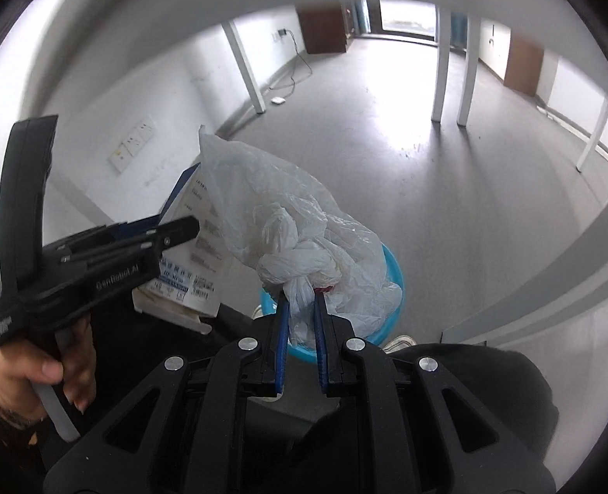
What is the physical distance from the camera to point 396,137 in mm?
927

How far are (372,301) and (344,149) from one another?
0.910m

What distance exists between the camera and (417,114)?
99.7 centimetres

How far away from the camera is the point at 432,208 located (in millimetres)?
722

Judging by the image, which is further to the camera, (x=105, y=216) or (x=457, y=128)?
(x=457, y=128)

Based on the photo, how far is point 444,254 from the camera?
63.8cm

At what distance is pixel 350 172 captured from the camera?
34.12 inches

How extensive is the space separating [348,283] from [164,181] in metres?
1.000

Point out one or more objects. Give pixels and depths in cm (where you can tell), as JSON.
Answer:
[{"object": "carton", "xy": [200, 260]}, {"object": "knotted white plastic bag", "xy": [302, 244], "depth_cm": 12.9}, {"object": "blue bin", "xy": [395, 283]}]

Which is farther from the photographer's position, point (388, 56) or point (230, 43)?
point (388, 56)

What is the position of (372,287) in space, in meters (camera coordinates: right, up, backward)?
(0.046, -0.027, -0.154)

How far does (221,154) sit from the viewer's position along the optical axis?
0.137 m

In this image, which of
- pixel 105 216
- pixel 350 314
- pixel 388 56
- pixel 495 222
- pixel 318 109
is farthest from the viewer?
pixel 388 56

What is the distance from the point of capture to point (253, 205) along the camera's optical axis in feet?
0.448

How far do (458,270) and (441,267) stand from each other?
0.059 metres

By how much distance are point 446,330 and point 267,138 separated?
1089 mm

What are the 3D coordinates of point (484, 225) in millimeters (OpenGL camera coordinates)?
(624, 70, -649)

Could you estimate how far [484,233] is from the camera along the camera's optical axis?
2.082 feet
